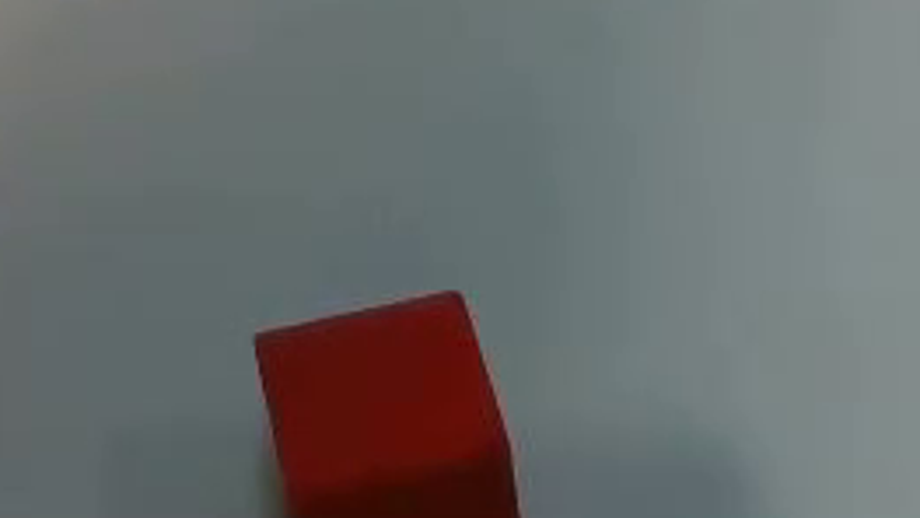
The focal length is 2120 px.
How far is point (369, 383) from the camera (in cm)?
47.2
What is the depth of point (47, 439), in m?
0.54
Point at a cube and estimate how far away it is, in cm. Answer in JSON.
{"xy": [390, 453], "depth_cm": 45.8}
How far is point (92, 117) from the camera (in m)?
0.62
